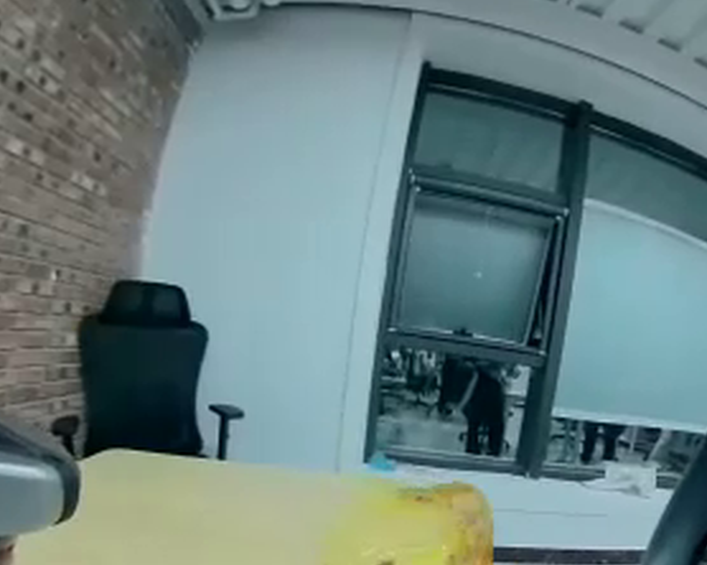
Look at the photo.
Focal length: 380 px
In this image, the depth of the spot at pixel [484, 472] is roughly 1775mm.
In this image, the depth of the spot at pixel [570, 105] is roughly 2159mm.
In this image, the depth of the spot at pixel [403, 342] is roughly 1977mm.
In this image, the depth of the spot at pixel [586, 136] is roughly 2038mm.
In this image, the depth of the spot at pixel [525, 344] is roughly 1989mm.
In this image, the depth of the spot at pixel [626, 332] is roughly 1880mm.
